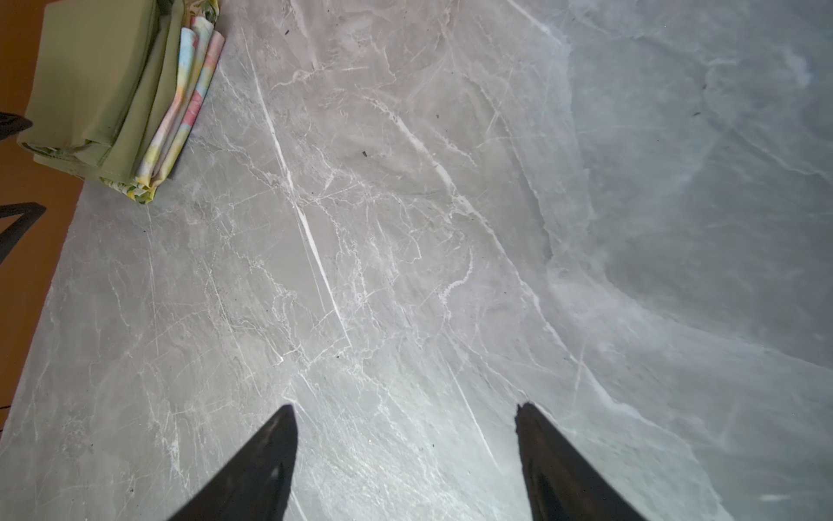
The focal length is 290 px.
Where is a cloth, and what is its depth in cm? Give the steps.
Position in the image: (218, 40)
Endpoints: (164, 178), (220, 35)
Size in the image = sqrt((220 - 164)**2 + (178 - 35)**2) = 154 px
Real size ~ 17.7 cm
Distance from the camera = focal length * real size / size in the image = 290 * 17.7 / 154 = 33.3 cm
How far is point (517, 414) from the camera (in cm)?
18.6
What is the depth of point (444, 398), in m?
0.203
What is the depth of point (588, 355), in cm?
17.8
